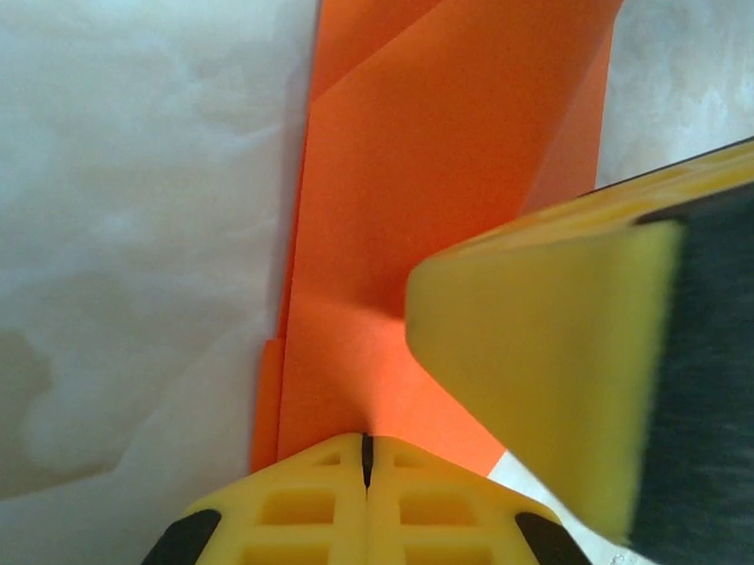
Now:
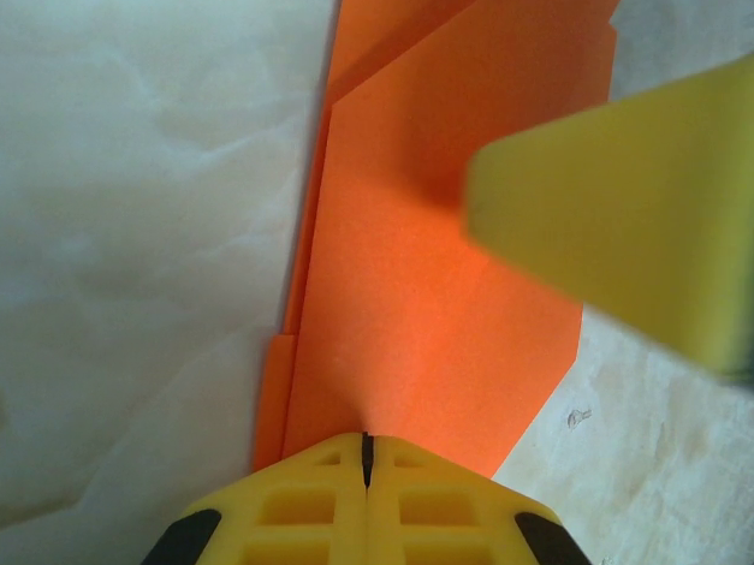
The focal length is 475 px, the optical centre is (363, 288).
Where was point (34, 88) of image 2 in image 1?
[83, 70]
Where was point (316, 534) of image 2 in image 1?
on the gripper
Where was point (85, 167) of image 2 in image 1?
[128, 146]
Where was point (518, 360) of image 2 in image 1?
hidden
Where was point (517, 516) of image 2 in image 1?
on the gripper
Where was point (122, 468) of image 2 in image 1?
[155, 437]
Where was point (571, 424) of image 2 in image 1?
hidden
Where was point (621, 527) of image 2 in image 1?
hidden
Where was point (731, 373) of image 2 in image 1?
moved
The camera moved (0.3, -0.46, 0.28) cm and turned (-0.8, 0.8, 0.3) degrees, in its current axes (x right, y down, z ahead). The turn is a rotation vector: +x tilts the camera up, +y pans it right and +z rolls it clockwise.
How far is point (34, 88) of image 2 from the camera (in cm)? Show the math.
Same point in image 1: (83, 70)
Lens distortion: small
Corrected for the turn = (83, 70) rotated by (0.8, -0.8, -0.3) degrees = (71, 62)
Disparity in x = 71 - 34 = 37 px
Pixels from centre = 71 - 363 = -292 px
Depth = (focal length × move right - pixels from centre × move ahead) / disparity = (475 × 0.3 - (-292) × 0.28) / 37 = (142.5 - (-81.76)) / 37 = 224.26 / 37 = 6.1 cm
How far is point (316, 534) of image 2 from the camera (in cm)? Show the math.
Same point in image 1: it moves with the camera, so can't triangulate
Depth by eye ≈ 5.9 cm
